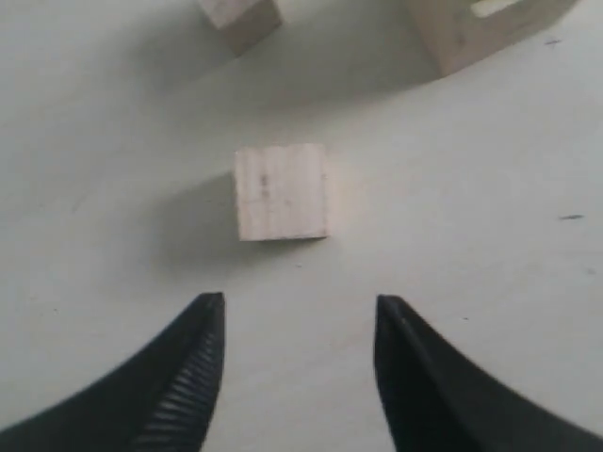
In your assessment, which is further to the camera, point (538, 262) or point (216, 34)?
point (216, 34)

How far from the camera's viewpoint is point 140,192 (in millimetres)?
301

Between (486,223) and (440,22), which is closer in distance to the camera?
(440,22)

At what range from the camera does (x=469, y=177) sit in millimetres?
282

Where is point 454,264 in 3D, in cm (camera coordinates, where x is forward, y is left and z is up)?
(27.9, -9.3, -3.5)

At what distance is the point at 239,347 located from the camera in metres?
0.29

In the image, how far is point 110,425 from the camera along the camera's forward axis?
0.211 feet

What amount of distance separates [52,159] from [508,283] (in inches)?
11.72

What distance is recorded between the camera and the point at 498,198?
28.0 cm

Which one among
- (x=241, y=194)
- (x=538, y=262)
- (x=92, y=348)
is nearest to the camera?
(x=241, y=194)

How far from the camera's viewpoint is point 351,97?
0.29m

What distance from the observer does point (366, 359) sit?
0.921 feet

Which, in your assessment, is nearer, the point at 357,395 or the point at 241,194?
the point at 241,194

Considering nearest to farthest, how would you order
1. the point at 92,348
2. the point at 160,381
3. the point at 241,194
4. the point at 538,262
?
1. the point at 160,381
2. the point at 241,194
3. the point at 538,262
4. the point at 92,348

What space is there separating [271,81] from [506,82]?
0.473ft

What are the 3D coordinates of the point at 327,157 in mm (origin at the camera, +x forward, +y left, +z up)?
(291, -17, 30)

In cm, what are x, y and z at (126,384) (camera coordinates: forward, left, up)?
(7.6, 2.8, -2.9)

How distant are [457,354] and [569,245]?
0.22m

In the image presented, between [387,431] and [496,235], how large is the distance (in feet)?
0.44

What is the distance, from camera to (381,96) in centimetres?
29.0

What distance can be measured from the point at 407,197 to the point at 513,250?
2.71 inches

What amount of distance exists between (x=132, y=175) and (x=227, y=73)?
9.0 centimetres

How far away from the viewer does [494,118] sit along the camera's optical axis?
11.15 inches
